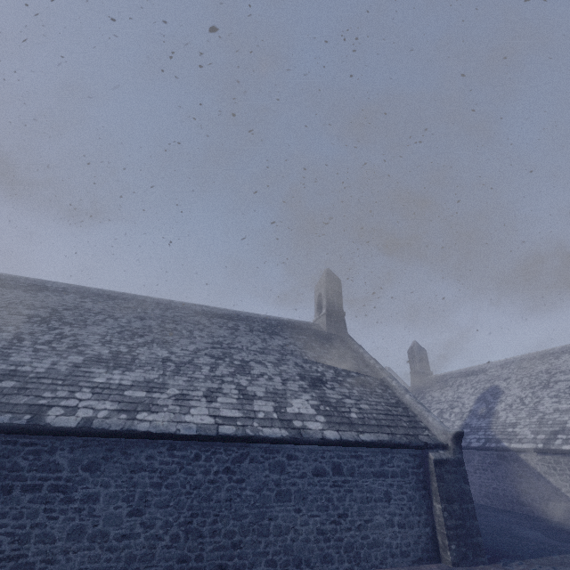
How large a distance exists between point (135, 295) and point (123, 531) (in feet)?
34.9

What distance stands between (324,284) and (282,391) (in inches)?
369

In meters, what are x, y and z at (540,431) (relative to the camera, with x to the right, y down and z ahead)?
(13.31, 7.64, 14.87)

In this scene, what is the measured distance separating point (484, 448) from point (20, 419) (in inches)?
835

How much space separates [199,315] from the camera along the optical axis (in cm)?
1434

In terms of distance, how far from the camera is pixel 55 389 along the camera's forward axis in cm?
737

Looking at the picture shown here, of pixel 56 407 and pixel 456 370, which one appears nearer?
pixel 56 407

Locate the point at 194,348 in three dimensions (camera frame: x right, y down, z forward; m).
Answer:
(-3.49, 2.46, 10.99)

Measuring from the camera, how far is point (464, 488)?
28.2 feet

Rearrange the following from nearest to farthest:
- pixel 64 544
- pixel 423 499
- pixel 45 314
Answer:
pixel 64 544 < pixel 423 499 < pixel 45 314

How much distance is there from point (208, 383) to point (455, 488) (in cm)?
810

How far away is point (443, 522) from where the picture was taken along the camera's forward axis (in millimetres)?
8008

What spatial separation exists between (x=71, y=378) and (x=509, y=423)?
21.7 m

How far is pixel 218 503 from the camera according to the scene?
22.4 feet

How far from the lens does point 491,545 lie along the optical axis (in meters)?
9.41

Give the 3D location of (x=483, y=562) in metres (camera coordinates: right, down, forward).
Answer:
(5.48, 7.67, 7.88)

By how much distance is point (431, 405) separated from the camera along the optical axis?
24328 millimetres

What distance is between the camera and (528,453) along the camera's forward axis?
47.9ft

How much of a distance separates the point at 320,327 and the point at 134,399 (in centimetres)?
1101

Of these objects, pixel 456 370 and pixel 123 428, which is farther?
pixel 456 370

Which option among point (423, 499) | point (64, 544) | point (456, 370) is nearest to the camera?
point (64, 544)

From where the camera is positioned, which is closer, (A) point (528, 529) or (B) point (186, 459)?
(B) point (186, 459)

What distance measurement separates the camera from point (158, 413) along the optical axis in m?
7.48
